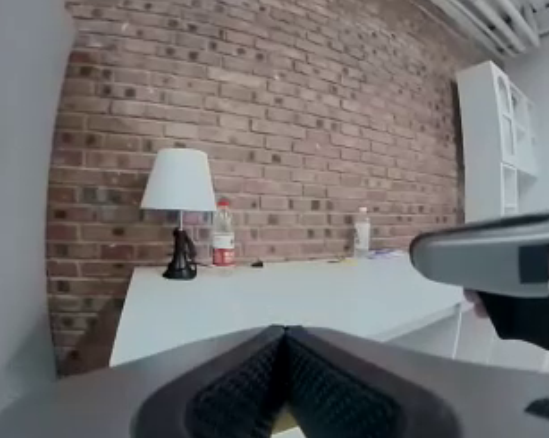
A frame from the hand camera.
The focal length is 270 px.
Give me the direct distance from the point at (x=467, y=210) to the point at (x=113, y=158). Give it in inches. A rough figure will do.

approx. 74 inches

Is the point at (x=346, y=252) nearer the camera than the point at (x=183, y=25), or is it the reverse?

the point at (x=183, y=25)

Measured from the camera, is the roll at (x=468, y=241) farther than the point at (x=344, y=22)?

roll not visible

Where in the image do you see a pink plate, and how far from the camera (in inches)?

can't see any pink plate

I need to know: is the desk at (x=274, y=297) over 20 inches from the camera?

yes

